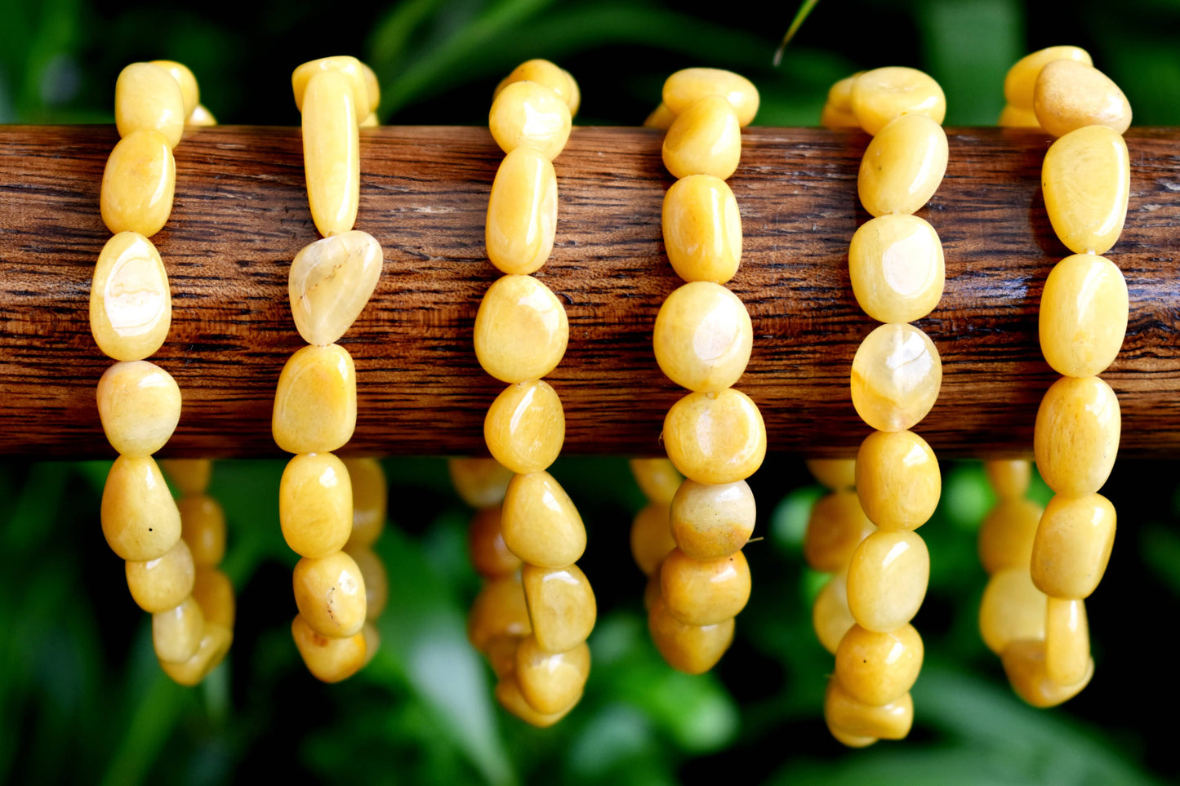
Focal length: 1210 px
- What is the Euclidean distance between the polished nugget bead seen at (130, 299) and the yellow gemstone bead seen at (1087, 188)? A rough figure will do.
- 4 inches
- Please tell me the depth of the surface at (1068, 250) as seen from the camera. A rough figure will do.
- 5 inches
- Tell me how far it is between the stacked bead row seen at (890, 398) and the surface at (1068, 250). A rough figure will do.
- 1 inch
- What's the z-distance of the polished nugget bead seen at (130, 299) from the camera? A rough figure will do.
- 4 inches
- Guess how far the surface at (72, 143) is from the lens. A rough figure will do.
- 5 inches
